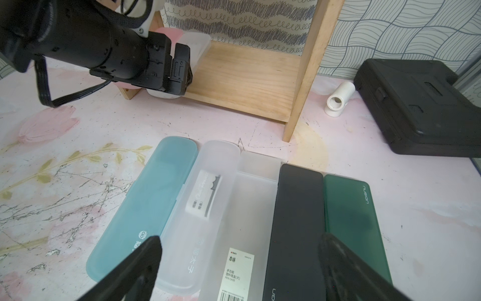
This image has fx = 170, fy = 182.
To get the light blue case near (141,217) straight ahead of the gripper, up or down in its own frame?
In the gripper's frame, pointing straight at the light blue case near (141,217) requires the gripper to move down.

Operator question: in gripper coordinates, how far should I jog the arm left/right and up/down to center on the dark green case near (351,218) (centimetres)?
To center the dark green case near (351,218) on the tool axis, the gripper moves 16.0cm right and 10.4cm down.

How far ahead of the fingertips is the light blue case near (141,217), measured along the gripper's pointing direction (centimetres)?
The light blue case near (141,217) lies ahead of the gripper tips, along the gripper axis, by 11.4cm.

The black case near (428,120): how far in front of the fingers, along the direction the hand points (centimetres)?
Counting only the direction the gripper points, the black case near (428,120) is ahead of the jaw tips by 22.3cm.

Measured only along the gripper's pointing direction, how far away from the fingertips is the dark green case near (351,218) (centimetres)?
Counting only the direction the gripper points, the dark green case near (351,218) is ahead of the jaw tips by 11.1cm.

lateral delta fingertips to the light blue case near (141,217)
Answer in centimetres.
The left-right offset of the light blue case near (141,217) with respect to the end effector is 14.3cm left.

